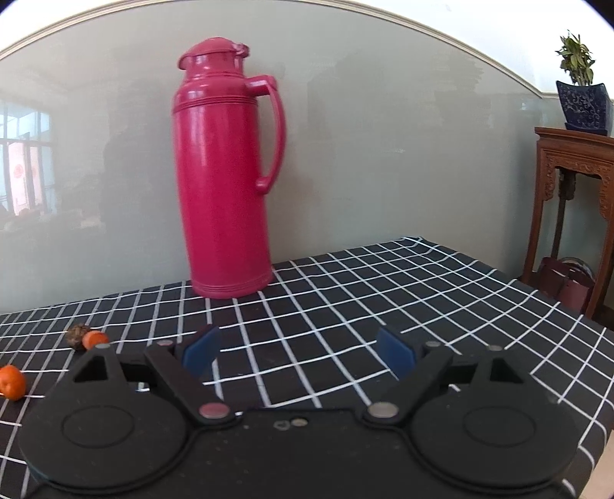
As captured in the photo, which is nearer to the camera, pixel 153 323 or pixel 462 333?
pixel 462 333

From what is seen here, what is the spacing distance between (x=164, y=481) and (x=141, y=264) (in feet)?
1.648

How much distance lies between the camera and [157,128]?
1.329ft

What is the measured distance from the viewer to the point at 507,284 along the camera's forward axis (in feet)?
1.232

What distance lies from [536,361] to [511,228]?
0.831 m

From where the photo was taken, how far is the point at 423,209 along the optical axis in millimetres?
646

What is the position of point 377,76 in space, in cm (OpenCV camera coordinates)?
(16.4, -39.8, 50.7)

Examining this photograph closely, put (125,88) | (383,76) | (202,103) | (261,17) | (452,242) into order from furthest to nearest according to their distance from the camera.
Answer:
(452,242) → (383,76) → (261,17) → (125,88) → (202,103)

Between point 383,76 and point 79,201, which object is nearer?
point 79,201

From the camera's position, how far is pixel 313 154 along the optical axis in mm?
516

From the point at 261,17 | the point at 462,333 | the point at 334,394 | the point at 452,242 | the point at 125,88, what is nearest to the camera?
the point at 334,394

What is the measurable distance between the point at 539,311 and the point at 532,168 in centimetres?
89.2

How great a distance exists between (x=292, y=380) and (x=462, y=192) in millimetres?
694

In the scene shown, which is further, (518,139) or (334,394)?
(518,139)

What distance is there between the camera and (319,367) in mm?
265

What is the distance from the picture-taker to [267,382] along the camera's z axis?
0.808 feet

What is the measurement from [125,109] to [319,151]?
0.371 metres

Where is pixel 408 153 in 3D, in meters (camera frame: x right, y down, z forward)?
(0.246, -0.247, 0.589)

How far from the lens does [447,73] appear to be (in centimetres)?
56.2

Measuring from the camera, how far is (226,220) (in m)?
0.381

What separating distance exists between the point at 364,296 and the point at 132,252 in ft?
1.313

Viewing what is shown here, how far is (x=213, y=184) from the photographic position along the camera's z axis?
36.4cm

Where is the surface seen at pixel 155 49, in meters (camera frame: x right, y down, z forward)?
(-0.257, -0.375, 0.351)
